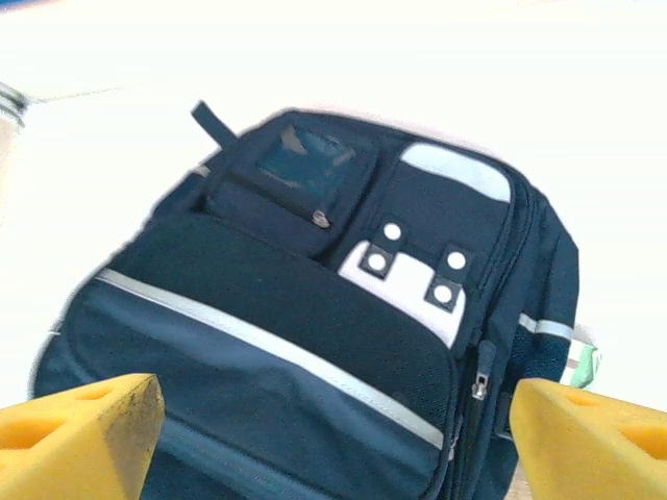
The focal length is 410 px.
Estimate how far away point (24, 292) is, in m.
0.566
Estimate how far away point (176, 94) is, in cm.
56.9
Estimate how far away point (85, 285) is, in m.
0.237
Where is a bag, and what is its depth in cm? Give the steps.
Pixel: (341, 296)
Edge pixels: (76, 293), (571, 331)
Span in the image = sqrt((571 - 76)**2 + (331 - 293)**2) = 496 px
Physical span ~ 35.7 cm
Depth = focal length * physical span / span in the image = 410 * 35.7 / 496 = 29.5 cm
